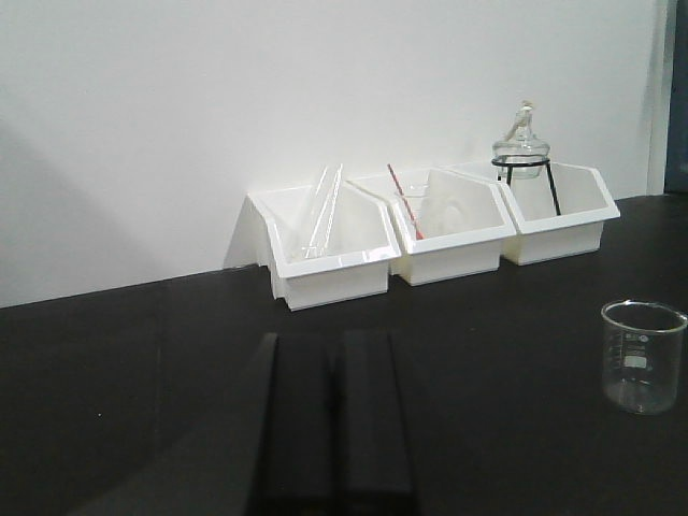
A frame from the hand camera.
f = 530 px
Q1. So how far away from us is pixel (522, 210) in this picture?
Options: 86 centimetres | 26 centimetres | 47 centimetres
A1. 86 centimetres

Q2. Which has the larger distance to the camera, pixel (294, 429) or pixel (119, 132)?
Options: pixel (119, 132) | pixel (294, 429)
A2. pixel (119, 132)

Q3. Find the distance between pixel (192, 344) and the camera.
Options: 116 centimetres | 59 centimetres
A3. 59 centimetres

Q4. Give me the depth of pixel (367, 244).
Options: 70 centimetres | 113 centimetres
A4. 70 centimetres

Q5. Find the depth of pixel (247, 189).
Options: 117 centimetres | 170 centimetres | 247 centimetres | 80 centimetres
A5. 80 centimetres

Q6. Give me the direct distance from pixel (522, 210) to pixel (294, 429).
Options: 84 centimetres | 142 centimetres | 239 centimetres
A6. 84 centimetres

